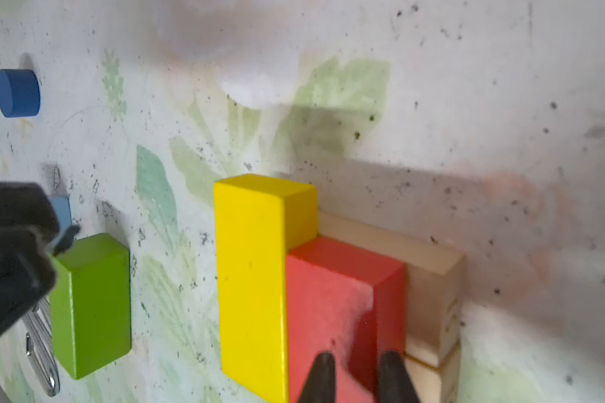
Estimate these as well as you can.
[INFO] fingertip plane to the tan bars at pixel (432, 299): 1.3cm
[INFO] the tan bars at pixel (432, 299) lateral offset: right: 2.1cm
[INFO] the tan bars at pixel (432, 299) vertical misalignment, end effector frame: up: 0.9cm
